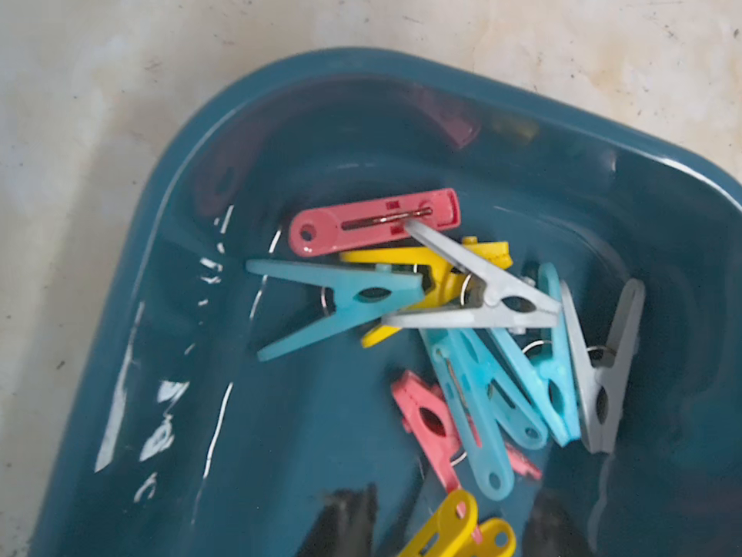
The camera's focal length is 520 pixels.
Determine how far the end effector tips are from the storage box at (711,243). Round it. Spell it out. ten centimetres
